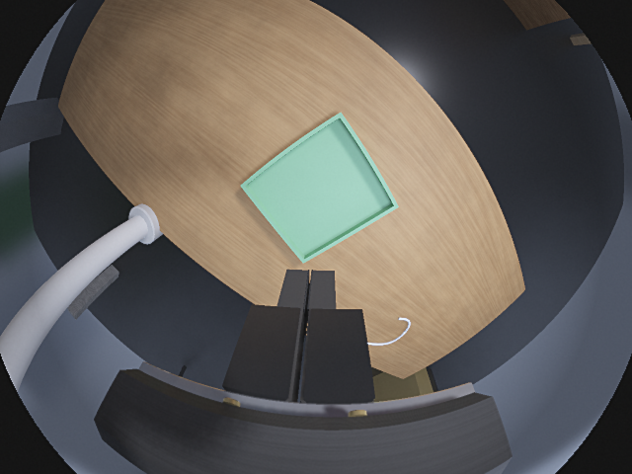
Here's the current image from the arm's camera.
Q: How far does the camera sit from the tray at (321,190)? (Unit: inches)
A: 13in, roughly.
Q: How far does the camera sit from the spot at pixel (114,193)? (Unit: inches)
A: 45in, roughly.
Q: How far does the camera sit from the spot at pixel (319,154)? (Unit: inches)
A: 12in, roughly.
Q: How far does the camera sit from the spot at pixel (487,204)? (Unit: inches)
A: 12in, roughly.
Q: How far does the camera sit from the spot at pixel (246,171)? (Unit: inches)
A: 12in, roughly.
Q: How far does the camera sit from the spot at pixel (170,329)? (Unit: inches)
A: 72in, roughly.
